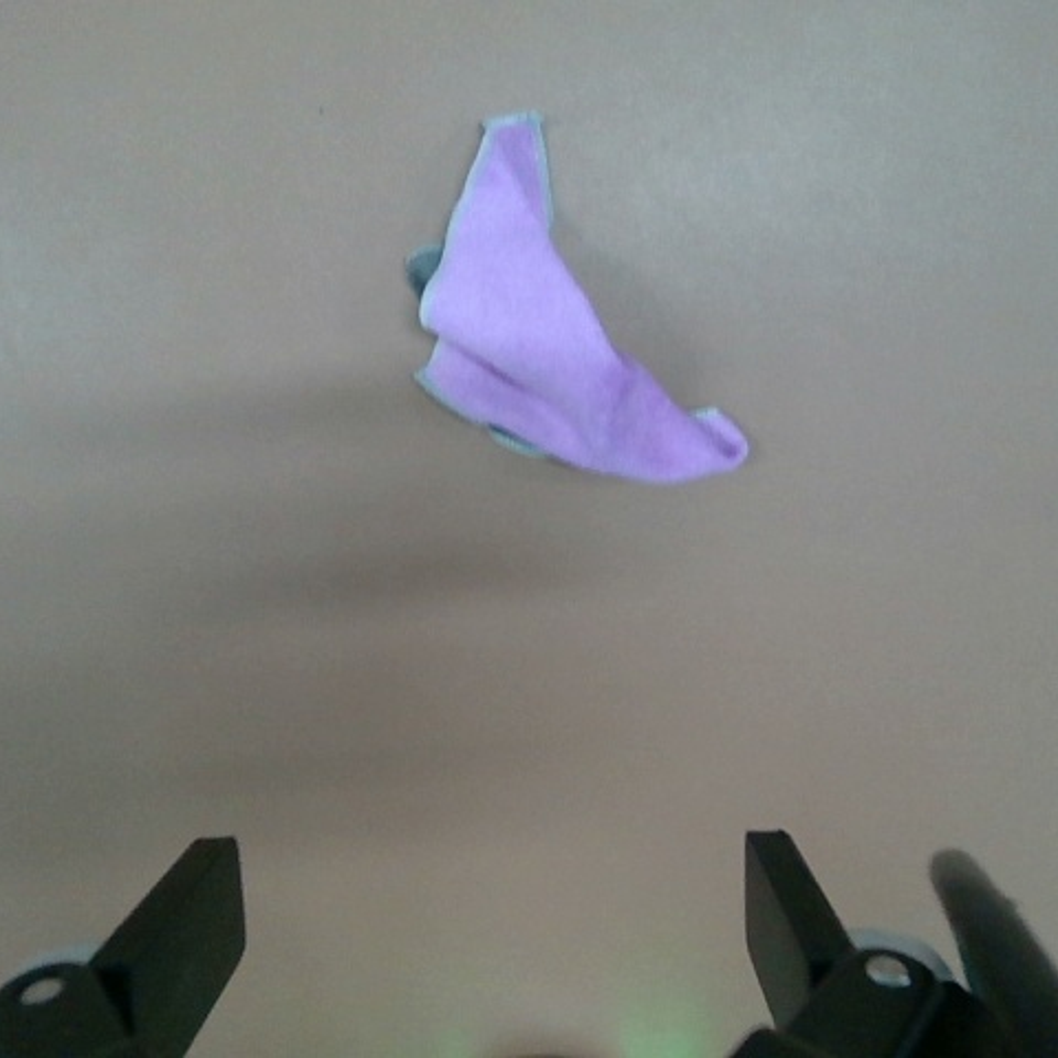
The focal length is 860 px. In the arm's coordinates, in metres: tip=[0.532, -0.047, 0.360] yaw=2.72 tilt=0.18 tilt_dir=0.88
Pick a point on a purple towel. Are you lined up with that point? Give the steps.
Purple towel: pixel (525, 362)
Spot straight below the gripper: (556, 458)
Gap right in the picture ≈ -0.014 m
Gap up in the picture ≈ 0.061 m
Picture right, in the arm's axes = (cos(yaw), sin(yaw)) = (cos(2.72), sin(2.72)) = (-0.912, 0.409)
Picture up, in the arm's axes = (-sin(yaw), cos(yaw)) = (-0.409, -0.912)
Move = gap right * picture right + gap up * picture up = -0.014 * (-0.912, 0.409) + 0.061 * (-0.409, -0.912) = (-0.012, -0.061) m
Target = tip + move = (0.532, -0.047) + (-0.012, -0.061) = (0.520, -0.108) m
Distance to move = sqrt((-0.012)^2 + (-0.061)^2) = 0.062 m
Lined up (within 0.02 m)? 0.062 >= 0.02, so no
